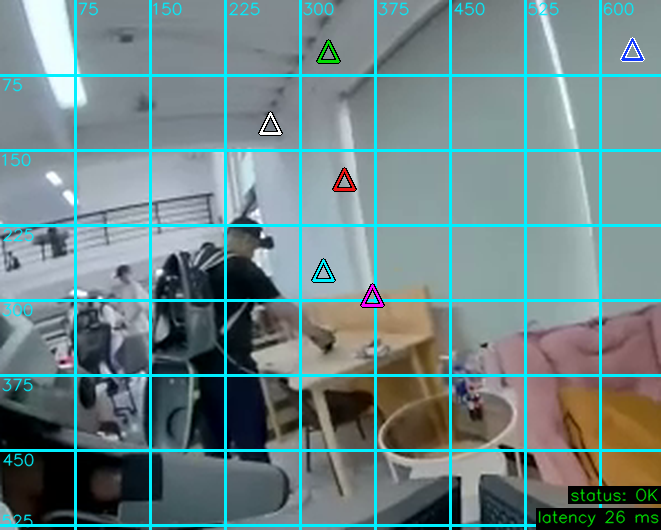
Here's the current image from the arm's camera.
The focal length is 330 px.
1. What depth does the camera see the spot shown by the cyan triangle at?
3.01 m.
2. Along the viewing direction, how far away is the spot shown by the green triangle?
2.33 m.
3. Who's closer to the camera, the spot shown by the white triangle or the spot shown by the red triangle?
The spot shown by the red triangle.
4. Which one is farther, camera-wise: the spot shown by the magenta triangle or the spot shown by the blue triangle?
The spot shown by the magenta triangle.
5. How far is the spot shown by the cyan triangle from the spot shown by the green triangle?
1.68 m.
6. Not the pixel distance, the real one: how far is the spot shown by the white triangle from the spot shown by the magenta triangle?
2.15 m.
